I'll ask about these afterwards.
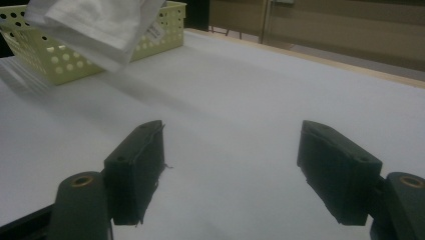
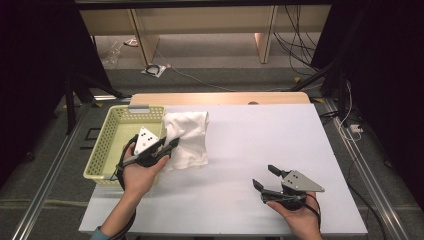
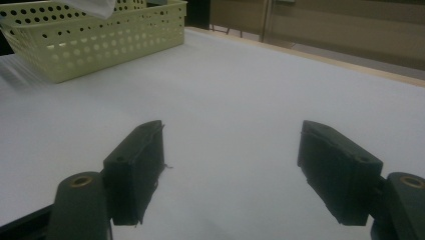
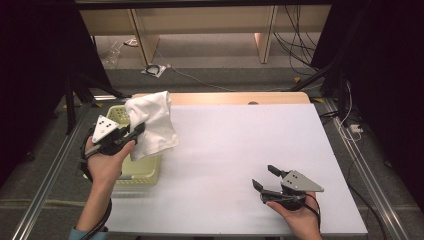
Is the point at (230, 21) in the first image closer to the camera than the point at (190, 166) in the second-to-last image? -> no
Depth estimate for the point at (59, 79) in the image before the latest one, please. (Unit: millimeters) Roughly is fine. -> 320 mm
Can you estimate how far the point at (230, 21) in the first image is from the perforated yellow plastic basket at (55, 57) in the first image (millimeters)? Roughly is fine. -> 1794 mm
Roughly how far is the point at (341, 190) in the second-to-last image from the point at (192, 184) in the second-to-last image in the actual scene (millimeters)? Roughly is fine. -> 125 mm
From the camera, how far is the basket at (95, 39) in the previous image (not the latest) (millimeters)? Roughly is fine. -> 334 mm
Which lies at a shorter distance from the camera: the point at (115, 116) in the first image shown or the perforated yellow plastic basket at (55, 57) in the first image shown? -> the point at (115, 116) in the first image shown
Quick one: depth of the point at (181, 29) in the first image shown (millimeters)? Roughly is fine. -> 457 mm
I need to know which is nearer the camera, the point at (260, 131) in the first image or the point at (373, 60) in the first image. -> the point at (260, 131) in the first image
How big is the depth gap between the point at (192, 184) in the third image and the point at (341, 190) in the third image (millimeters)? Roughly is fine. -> 107 mm
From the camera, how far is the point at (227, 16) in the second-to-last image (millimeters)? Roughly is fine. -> 1884 mm
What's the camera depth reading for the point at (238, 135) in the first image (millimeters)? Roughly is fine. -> 231 mm
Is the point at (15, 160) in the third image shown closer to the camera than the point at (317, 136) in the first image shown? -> no
